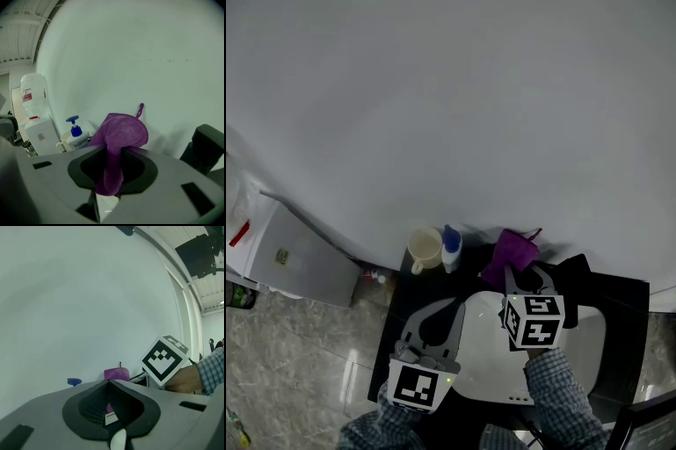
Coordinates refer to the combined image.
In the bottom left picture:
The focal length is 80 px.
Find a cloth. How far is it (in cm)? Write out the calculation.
Location: (116, 374)
Opposite edges: (104, 373), (129, 374)
Span in the image = sqrt((129 - 104)^2 + (374 - 373)^2) = 25 px
Real span ≈ 8.4 cm
Distance from the camera = focal length * real span / span in the image = 80 * 8.4 / 25 = 26.9 cm
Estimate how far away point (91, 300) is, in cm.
28.1
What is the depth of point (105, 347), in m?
0.288
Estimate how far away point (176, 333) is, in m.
0.542
